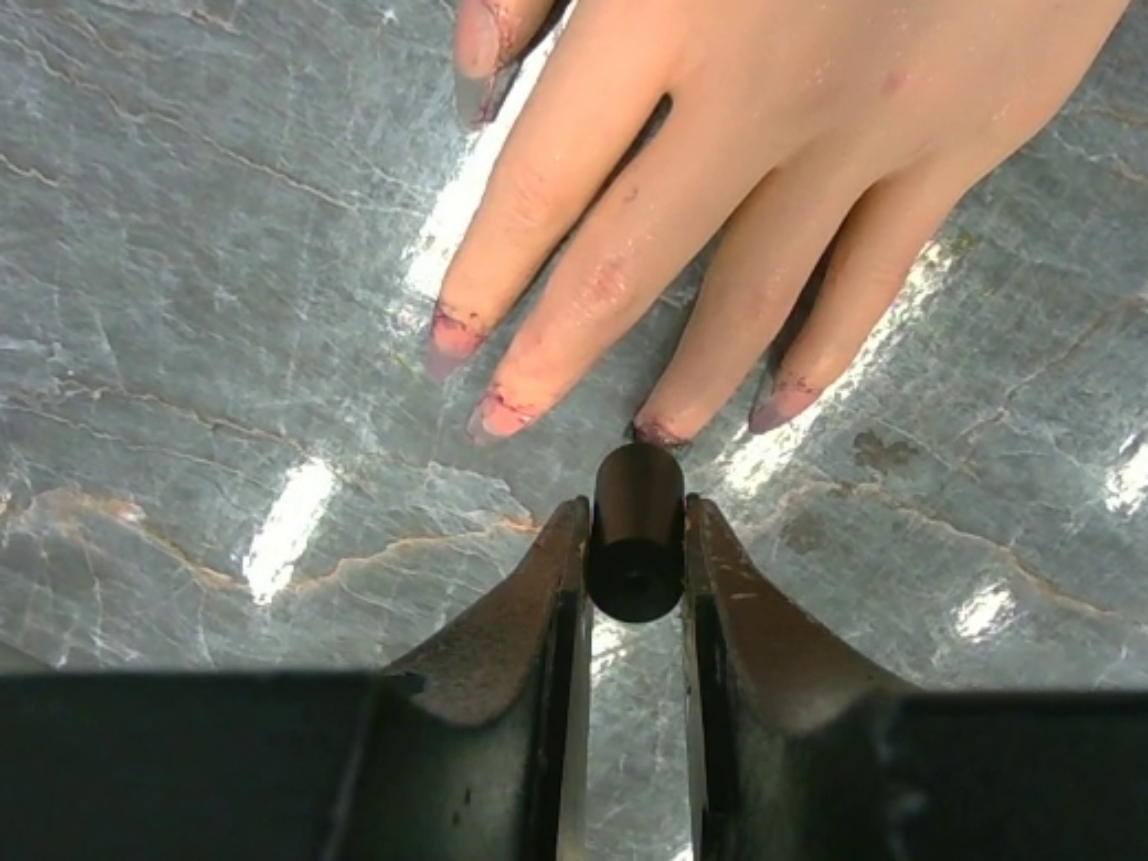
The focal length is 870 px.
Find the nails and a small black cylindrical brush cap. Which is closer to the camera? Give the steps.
Nails: at (500, 416), depth ≈ 17.5 cm
Small black cylindrical brush cap: at (639, 553), depth ≈ 13.2 cm
Comparison: 13.2 < 17.5
Closer to the camera: small black cylindrical brush cap
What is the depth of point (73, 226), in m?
0.18
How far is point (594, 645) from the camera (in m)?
0.22
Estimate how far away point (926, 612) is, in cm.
20.4
